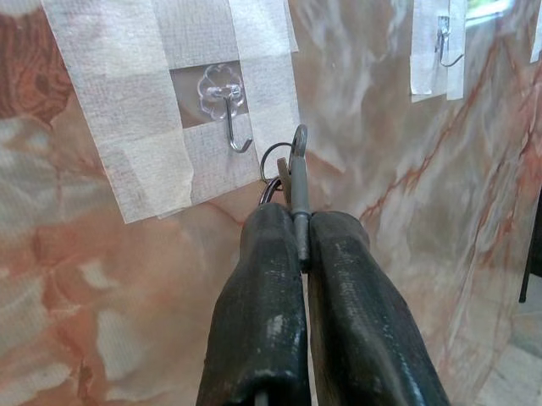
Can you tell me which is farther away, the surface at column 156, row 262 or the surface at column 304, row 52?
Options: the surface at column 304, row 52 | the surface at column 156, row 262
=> the surface at column 304, row 52
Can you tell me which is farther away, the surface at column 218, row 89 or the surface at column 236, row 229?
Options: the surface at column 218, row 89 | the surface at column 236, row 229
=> the surface at column 236, row 229
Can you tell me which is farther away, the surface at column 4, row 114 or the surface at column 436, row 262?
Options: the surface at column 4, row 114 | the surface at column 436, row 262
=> the surface at column 436, row 262
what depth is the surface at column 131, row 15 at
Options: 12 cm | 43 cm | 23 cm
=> 12 cm
